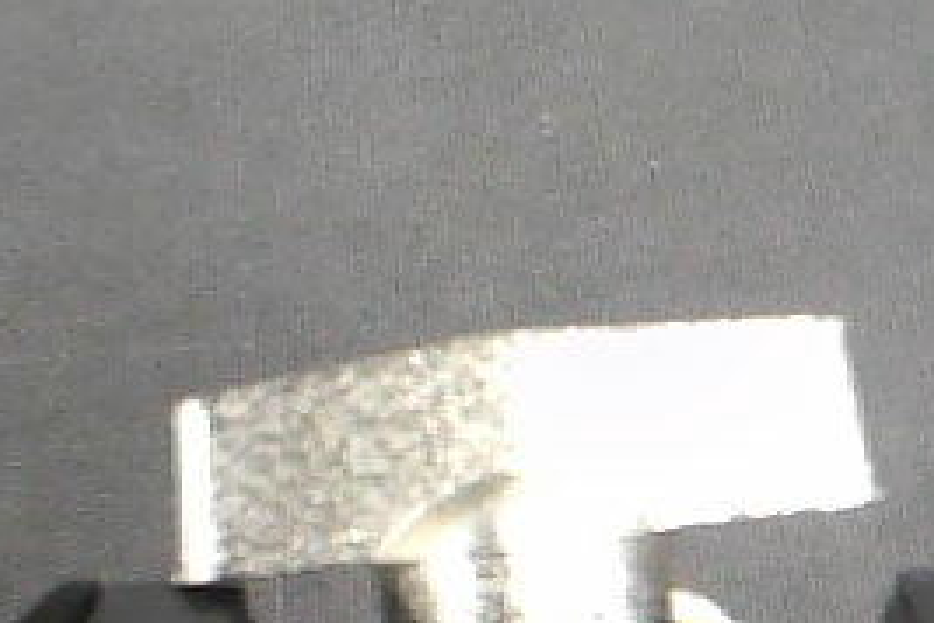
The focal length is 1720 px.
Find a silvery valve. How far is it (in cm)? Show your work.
Pixel: (505, 467)
Opposite edges: (179, 534), (867, 454)
Apparent size = sqrt((867 - 179)^2 + (534 - 454)^2) = 693 px
Actual size ≈ 4.5 cm
Distance = focal length * actual size / apparent size = 1720 * 4.5 / 693 = 11.2 cm
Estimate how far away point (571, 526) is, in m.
0.103
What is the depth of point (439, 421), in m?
0.104
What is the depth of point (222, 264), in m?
0.534
